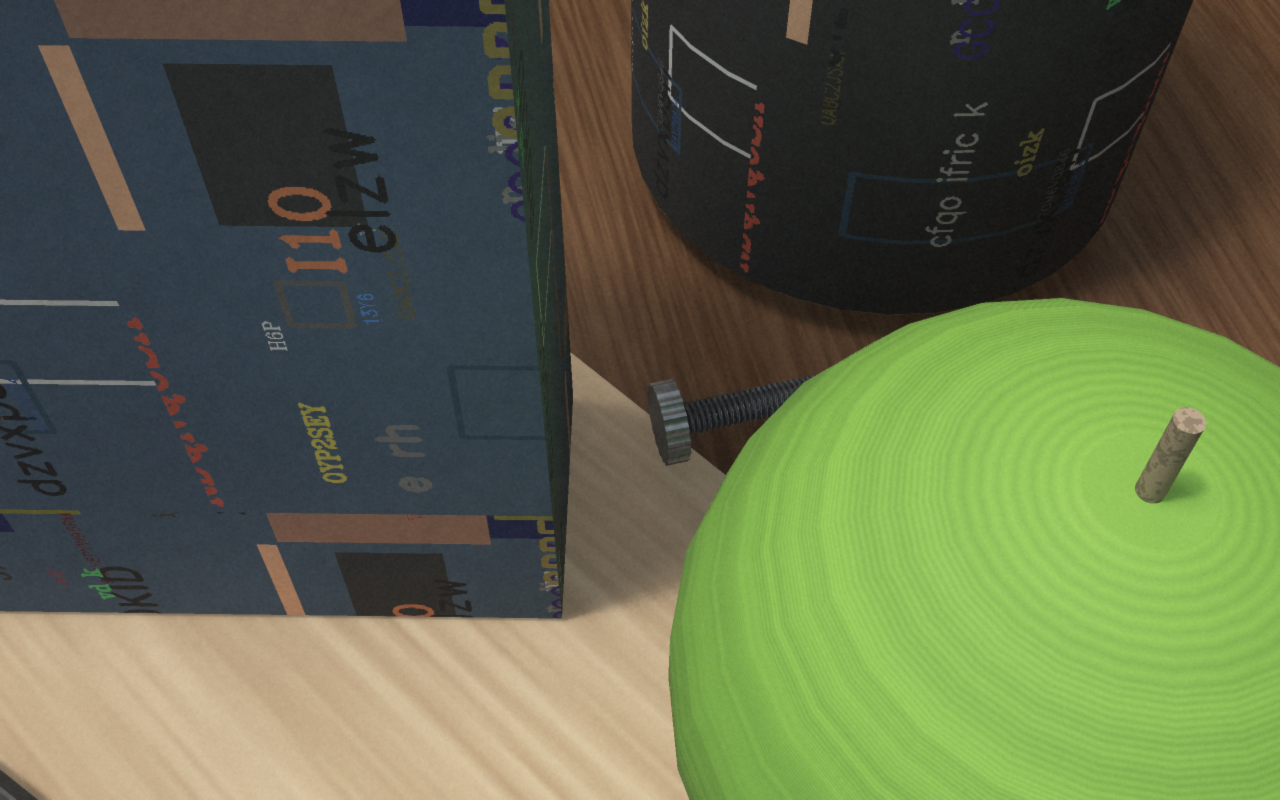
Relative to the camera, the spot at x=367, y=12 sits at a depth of 107 millimeters.
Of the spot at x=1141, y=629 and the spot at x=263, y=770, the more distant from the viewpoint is the spot at x=263, y=770.
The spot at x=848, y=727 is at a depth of 116 millimeters.
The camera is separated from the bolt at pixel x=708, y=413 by 199 millimeters.
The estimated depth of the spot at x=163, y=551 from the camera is 175 millimeters.
